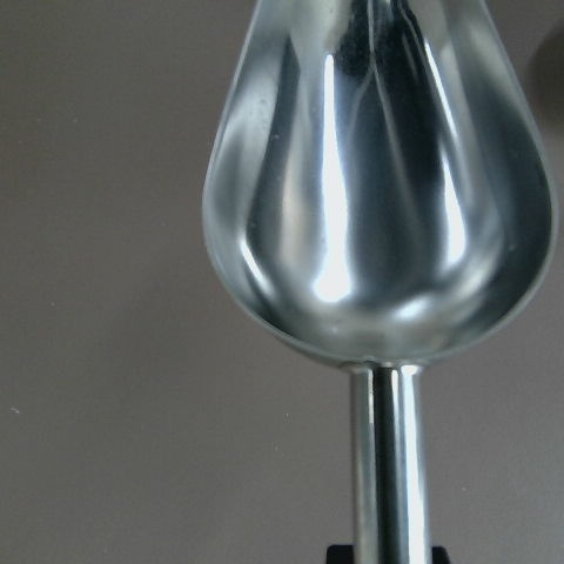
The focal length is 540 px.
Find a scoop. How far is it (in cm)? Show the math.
Location: (378, 212)
Edge pixels: (223, 282), (537, 282)
Size in pixels = 537 - 223 = 314 px
Actual size ≈ 8.6 cm
Depth = focal length × actual size / size in pixels = 540 × 8.6 / 314 = 14.8 cm
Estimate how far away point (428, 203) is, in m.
0.14
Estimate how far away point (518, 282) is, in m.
0.15
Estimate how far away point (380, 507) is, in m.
0.11
